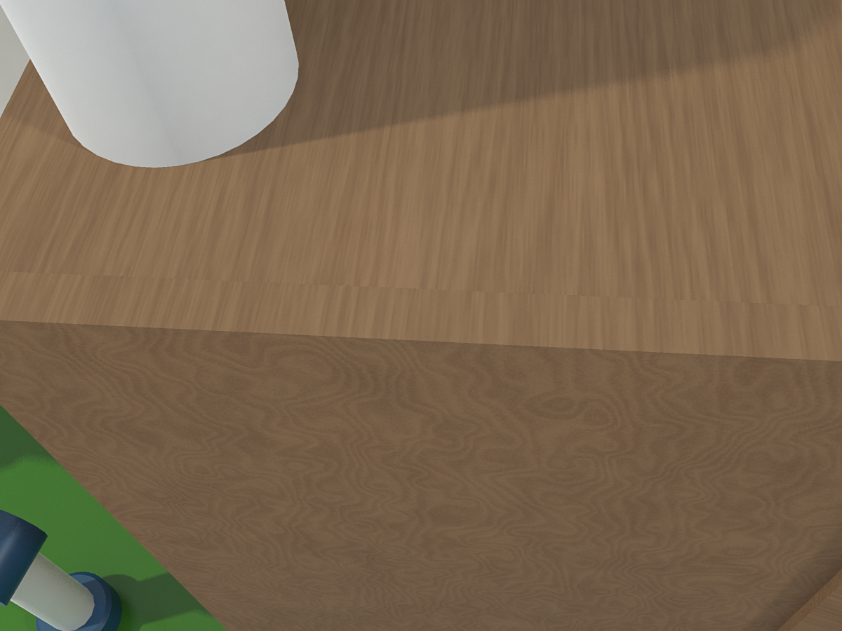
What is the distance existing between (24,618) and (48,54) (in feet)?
2.523

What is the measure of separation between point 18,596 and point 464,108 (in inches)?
24.86

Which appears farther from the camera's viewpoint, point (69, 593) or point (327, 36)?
point (69, 593)

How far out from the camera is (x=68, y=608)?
77.1 cm

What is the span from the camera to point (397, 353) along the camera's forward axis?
0.733ft

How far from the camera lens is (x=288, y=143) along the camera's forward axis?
25.9 centimetres

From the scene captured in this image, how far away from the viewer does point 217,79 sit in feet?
0.783

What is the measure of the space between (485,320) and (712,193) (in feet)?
0.240

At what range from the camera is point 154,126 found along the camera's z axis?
0.243 metres

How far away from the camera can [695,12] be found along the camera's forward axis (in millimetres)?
277

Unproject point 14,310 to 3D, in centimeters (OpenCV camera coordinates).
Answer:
(-10.7, -0.1, 23.1)

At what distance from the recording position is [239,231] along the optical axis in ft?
0.792

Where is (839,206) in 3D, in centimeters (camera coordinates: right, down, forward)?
(11.0, -2.9, 23.1)

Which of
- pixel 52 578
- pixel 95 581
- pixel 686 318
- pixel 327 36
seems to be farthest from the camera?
pixel 95 581

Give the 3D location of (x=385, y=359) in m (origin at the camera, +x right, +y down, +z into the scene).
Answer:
(-0.009, 0.011, 0.227)

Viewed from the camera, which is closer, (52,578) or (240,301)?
(240,301)

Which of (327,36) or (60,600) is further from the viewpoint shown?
(60,600)

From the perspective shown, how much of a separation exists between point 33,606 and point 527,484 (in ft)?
1.987

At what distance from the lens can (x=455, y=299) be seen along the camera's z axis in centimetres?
22.3

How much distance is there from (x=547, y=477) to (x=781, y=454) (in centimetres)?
6.9

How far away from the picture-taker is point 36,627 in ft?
2.655

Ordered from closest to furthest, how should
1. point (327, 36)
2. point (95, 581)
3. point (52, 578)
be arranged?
point (327, 36)
point (52, 578)
point (95, 581)

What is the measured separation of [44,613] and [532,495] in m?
0.617
